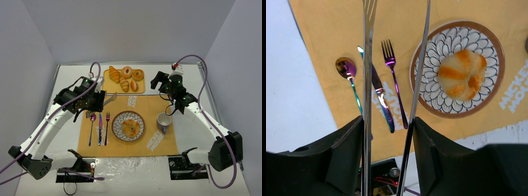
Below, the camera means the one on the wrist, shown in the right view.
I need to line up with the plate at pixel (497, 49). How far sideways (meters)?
0.218 meters to the right.

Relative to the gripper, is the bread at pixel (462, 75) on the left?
Nope.

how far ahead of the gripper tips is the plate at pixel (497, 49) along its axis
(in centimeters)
21.4 centimeters.

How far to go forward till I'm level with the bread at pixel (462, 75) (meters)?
0.157 meters.

